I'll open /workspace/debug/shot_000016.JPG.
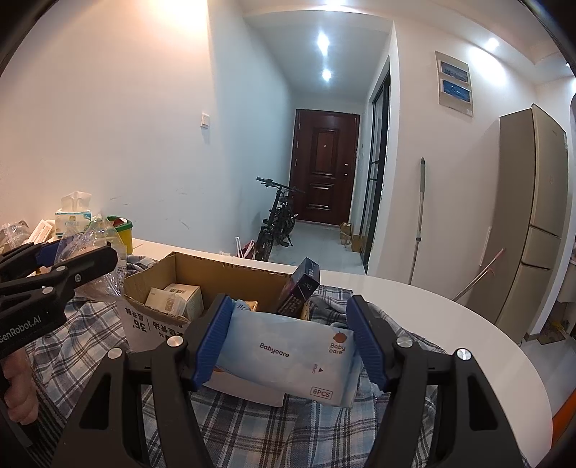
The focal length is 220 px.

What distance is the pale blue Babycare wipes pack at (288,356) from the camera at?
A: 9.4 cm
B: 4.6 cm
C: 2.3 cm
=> A
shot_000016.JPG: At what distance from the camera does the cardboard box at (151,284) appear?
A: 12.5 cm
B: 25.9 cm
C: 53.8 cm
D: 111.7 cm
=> B
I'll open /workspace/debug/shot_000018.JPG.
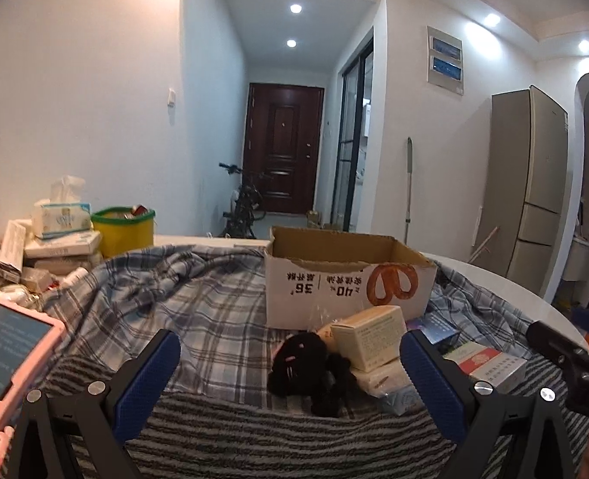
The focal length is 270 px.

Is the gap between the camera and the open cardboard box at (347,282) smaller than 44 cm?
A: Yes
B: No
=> A
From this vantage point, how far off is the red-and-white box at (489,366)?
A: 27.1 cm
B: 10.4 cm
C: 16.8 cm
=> C
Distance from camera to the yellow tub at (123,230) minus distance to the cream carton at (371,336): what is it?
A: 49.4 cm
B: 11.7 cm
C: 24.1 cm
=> C
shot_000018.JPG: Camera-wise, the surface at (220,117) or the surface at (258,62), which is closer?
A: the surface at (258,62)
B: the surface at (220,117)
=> B
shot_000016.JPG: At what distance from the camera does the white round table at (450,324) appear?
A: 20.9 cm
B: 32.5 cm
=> B
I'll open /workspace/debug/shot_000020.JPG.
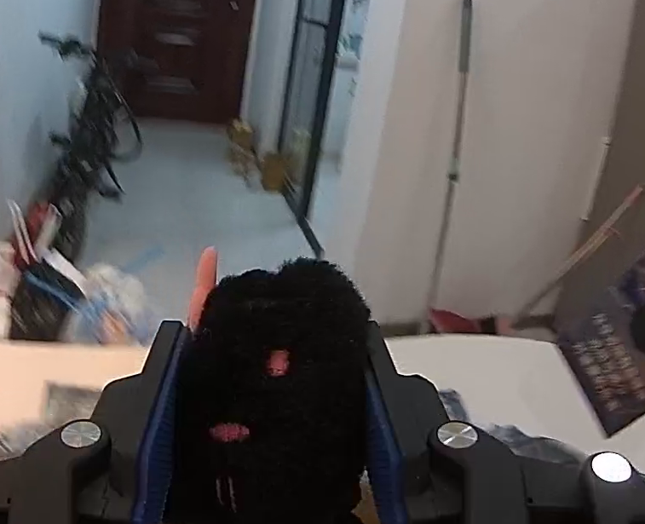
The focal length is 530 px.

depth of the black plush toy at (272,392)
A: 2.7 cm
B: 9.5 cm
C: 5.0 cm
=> B
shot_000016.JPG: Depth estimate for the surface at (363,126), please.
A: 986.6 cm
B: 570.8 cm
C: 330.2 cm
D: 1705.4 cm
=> C
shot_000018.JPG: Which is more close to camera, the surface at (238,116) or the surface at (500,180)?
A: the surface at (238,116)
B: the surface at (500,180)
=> B
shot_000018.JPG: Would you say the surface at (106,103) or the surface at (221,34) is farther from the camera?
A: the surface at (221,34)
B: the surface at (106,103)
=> A
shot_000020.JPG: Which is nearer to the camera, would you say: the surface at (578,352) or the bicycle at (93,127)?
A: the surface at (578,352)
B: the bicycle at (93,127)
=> A
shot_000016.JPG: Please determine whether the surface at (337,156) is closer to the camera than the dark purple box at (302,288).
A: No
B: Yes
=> A
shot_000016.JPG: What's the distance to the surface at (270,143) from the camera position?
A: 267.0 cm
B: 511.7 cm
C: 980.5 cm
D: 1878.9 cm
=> A
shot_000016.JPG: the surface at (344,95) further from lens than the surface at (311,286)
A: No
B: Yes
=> B
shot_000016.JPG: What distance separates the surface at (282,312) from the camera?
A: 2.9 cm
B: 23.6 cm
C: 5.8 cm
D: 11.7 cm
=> B
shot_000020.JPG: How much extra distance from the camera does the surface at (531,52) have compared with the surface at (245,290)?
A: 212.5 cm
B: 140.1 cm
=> B
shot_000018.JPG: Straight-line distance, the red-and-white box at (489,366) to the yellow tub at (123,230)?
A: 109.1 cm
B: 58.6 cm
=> B
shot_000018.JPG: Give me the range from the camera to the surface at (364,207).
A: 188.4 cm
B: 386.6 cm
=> A
